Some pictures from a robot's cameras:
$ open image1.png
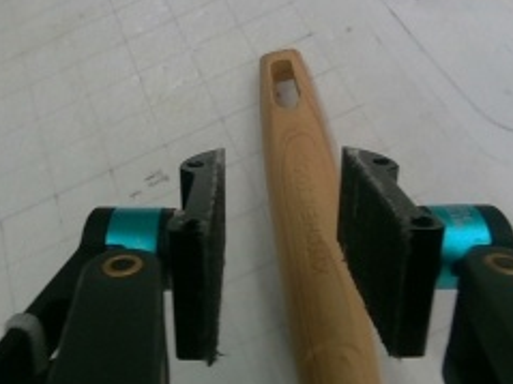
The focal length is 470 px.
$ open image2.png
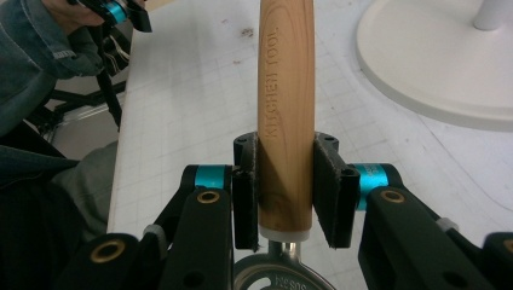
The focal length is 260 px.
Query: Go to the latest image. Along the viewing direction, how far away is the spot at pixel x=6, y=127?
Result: It's roughly 36.8 cm from the lens.
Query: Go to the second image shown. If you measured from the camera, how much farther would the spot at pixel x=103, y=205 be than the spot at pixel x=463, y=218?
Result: Depth difference is 18.6 cm.
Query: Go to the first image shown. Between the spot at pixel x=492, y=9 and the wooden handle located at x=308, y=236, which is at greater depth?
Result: The spot at pixel x=492, y=9 is deeper.
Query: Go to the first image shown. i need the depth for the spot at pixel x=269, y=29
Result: I'd estimate 19.0 cm.
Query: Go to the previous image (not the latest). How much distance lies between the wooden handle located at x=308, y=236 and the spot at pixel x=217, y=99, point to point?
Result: Roughly 7.2 cm in a straight line.
